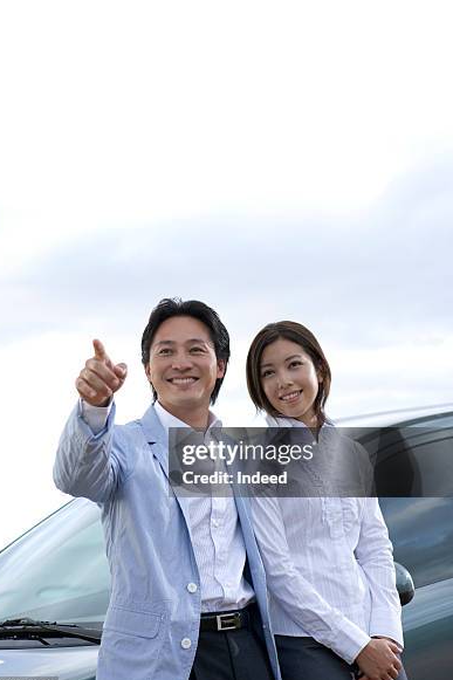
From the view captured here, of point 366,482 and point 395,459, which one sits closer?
point 366,482

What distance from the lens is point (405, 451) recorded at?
13.9ft

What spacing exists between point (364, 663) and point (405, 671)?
707 mm

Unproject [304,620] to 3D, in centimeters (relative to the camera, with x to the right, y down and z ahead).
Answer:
(21, 75, 296)

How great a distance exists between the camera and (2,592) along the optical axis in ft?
12.3

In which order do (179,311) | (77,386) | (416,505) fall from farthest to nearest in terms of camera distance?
(416,505) → (179,311) → (77,386)

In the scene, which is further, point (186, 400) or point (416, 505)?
point (416, 505)

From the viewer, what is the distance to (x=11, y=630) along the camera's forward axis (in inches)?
133

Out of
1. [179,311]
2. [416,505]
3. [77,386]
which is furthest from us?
[416,505]

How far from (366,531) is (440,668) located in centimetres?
84

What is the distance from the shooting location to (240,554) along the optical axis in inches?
110

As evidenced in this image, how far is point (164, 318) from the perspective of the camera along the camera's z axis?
2998 mm

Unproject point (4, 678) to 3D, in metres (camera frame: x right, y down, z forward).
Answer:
(-0.61, 0.94, 3.04)

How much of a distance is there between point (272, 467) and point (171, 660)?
0.69 meters

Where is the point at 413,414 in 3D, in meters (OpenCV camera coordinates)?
(0.75, 0.30, 4.44)

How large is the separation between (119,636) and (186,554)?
0.25 meters

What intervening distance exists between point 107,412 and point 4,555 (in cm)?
177

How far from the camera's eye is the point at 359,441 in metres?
4.05

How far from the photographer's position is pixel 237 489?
287 centimetres

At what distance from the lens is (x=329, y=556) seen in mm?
3036

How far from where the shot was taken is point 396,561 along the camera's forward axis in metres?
3.99

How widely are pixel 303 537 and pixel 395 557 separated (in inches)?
40.6

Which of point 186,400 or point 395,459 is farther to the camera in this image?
point 395,459
